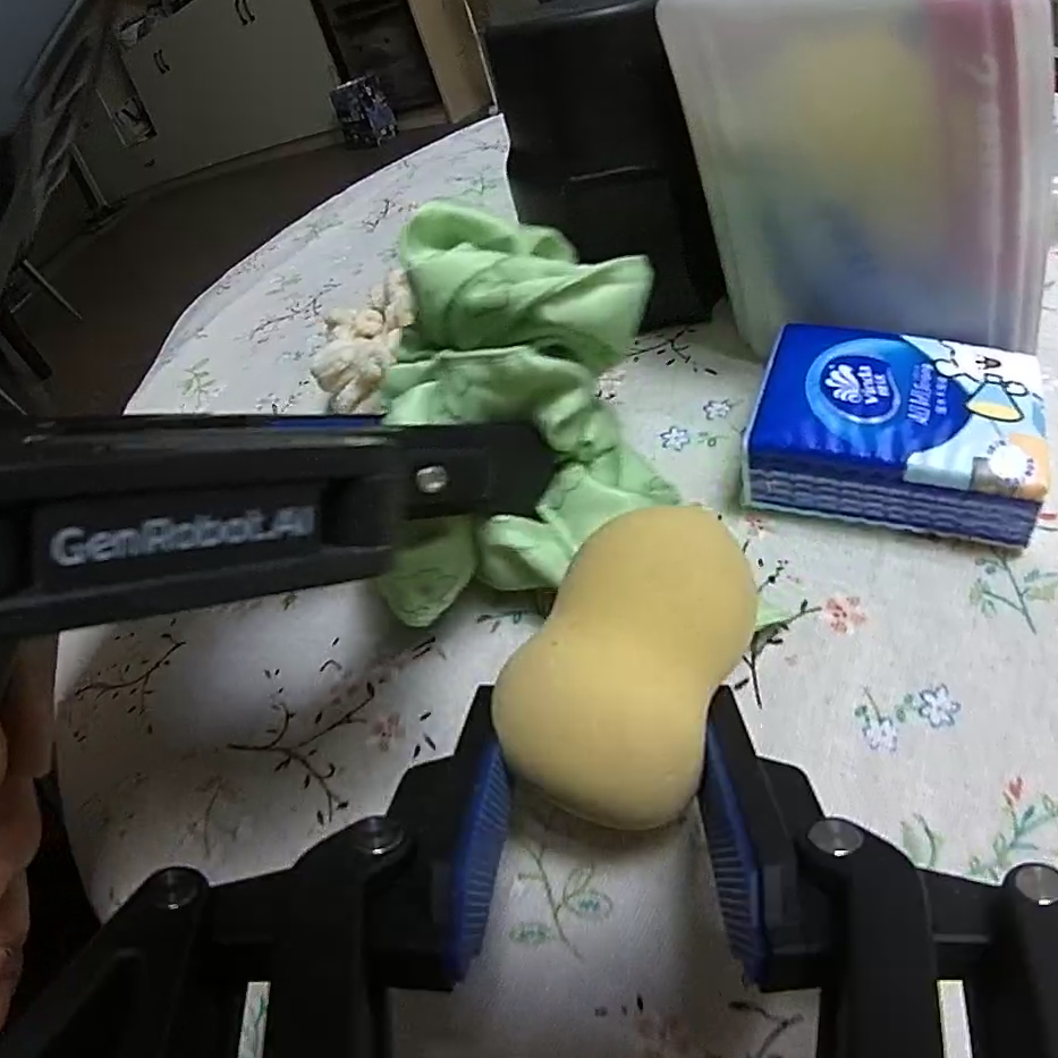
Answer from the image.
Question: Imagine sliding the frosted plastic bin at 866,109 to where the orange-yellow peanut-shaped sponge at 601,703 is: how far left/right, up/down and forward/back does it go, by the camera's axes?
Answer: 2.5 inches to the left, 5.0 inches down, 1.3 inches back

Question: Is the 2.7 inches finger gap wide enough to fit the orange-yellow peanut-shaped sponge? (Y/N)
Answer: Y

